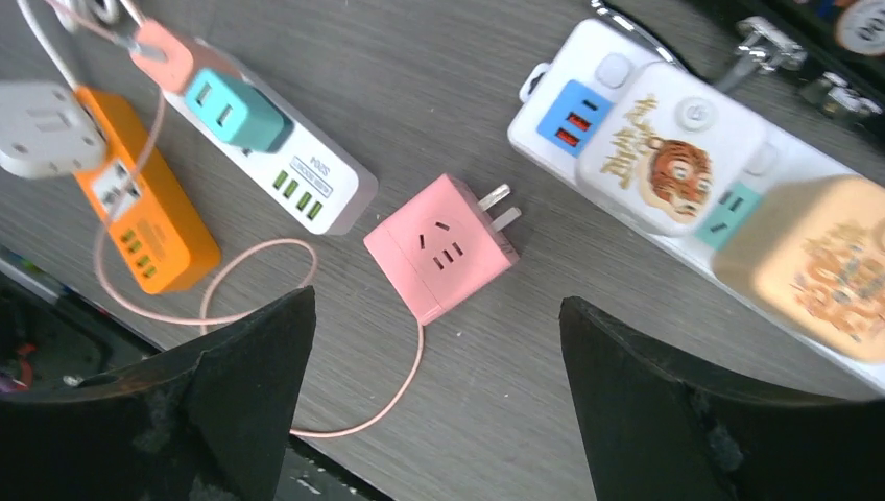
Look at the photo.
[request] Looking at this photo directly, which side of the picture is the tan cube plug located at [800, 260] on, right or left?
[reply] right
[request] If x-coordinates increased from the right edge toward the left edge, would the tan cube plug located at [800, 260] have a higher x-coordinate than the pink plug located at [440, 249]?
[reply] no
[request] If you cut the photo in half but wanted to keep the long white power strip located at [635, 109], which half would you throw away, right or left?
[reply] left
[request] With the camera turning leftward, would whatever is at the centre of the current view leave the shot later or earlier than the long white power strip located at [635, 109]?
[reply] later
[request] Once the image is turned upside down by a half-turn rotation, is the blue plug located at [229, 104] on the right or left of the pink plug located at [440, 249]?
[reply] right
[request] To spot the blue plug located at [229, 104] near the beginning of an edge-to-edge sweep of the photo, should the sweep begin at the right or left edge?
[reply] left
